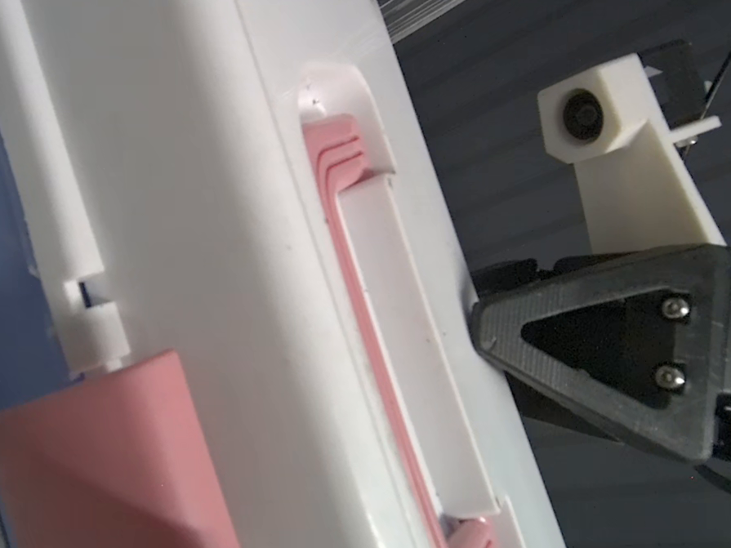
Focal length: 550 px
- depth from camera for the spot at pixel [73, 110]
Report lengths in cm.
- Roughly 11.4 centimetres.
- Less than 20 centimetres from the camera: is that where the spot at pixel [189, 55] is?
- Yes.
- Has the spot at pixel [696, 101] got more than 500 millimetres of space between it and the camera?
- No.
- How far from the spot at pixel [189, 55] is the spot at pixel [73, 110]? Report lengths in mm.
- Roughly 33 millimetres.
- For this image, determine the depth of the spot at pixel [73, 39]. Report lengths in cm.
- Roughly 11.2 centimetres.
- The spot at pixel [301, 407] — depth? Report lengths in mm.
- Roughly 110 millimetres.
